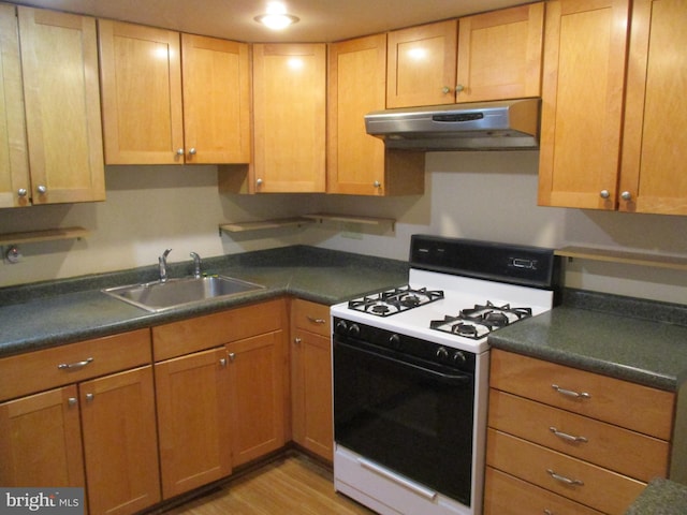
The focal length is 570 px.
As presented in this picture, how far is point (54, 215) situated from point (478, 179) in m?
2.02

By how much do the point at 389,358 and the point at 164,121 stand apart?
1505 mm

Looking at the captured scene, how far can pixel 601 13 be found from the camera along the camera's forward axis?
2023 millimetres

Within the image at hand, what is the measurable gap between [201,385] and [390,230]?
1.32 m

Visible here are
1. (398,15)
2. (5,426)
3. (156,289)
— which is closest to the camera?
(5,426)

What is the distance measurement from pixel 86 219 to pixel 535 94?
2.11m

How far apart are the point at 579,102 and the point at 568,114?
0.18 ft

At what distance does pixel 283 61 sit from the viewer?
296cm

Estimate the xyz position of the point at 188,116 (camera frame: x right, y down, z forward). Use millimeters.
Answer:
(-745, -678, 2746)

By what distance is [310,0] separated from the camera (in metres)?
2.25

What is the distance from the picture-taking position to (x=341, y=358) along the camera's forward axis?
256 cm

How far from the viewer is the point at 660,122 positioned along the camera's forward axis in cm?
194

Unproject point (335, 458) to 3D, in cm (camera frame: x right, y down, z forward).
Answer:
(-4, 95, 269)

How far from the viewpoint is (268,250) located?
3.56 m

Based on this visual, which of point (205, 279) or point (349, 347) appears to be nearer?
point (349, 347)

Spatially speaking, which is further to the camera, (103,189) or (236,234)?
(236,234)

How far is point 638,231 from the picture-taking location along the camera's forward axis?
2297 millimetres

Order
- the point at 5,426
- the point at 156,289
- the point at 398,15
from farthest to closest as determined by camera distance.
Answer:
the point at 156,289
the point at 398,15
the point at 5,426

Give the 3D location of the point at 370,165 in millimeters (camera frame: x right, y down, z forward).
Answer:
(136, -457, 2844)

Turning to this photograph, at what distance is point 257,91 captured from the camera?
2961 millimetres

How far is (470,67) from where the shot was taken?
7.90 ft

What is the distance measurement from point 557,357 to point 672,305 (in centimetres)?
65
